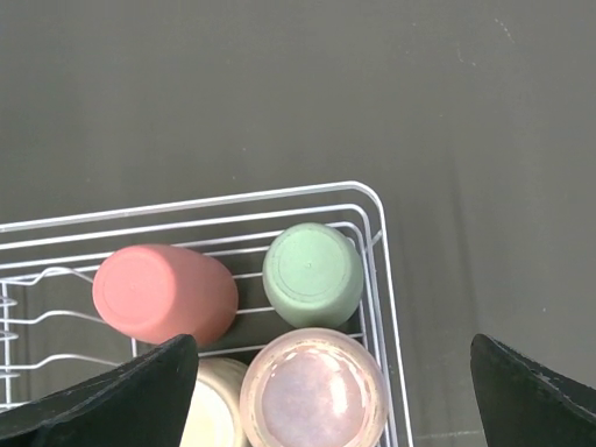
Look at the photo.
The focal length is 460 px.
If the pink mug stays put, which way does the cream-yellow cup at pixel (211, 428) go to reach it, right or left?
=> Right
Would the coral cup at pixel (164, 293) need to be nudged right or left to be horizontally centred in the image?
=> Right
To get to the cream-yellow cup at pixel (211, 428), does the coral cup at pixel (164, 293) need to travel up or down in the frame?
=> Down
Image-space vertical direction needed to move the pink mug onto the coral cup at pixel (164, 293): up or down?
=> Up
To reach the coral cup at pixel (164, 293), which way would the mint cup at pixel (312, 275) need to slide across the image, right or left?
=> Left
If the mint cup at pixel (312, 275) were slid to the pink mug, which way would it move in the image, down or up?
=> Down
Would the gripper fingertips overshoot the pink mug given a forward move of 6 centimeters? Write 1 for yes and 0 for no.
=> 1
